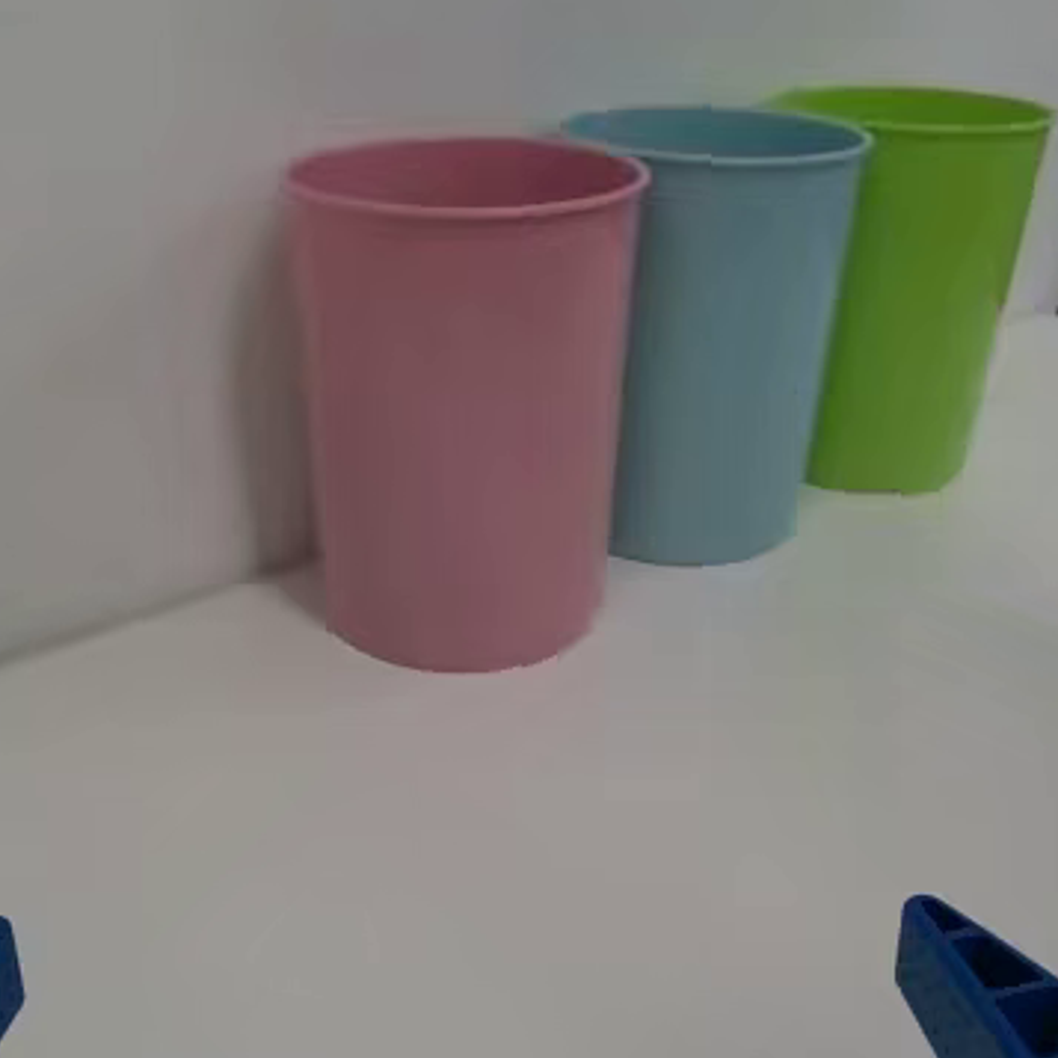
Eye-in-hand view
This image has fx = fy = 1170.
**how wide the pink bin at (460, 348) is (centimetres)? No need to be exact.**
Approximately 14 centimetres.

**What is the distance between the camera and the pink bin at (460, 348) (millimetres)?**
Approximately 483 millimetres.

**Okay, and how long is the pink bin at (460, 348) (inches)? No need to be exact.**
Approximately 10 inches.

